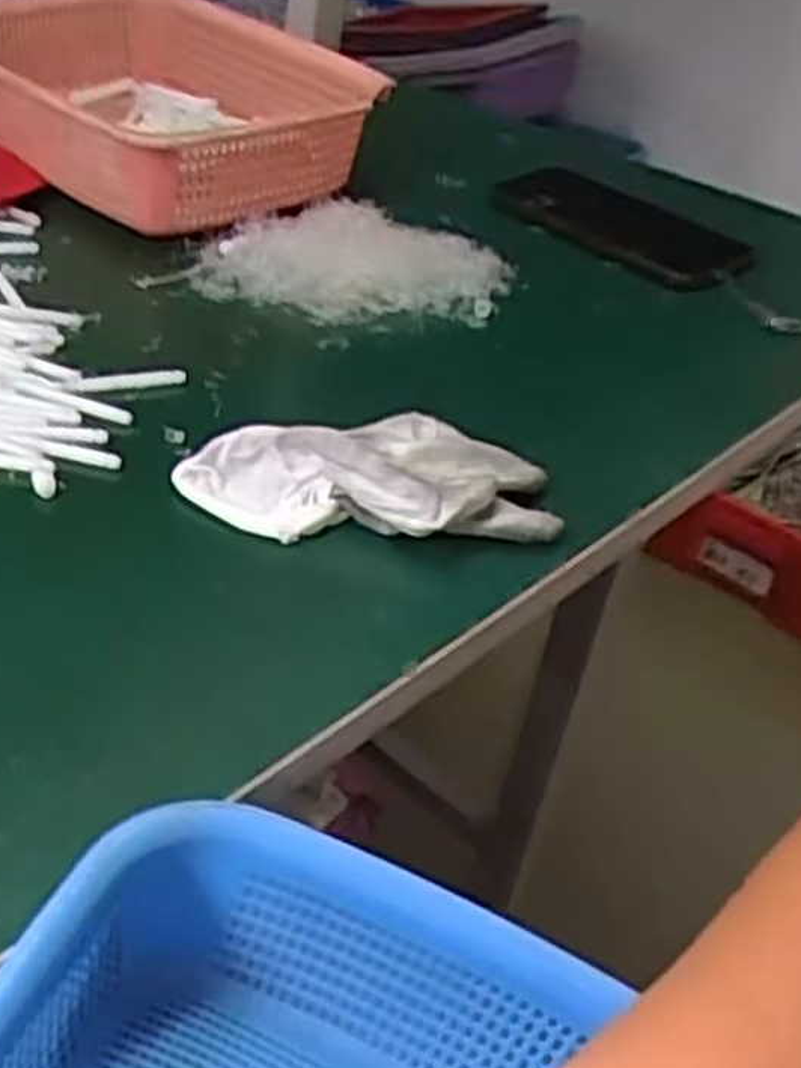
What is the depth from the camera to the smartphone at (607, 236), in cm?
74.0
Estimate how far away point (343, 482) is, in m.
0.47
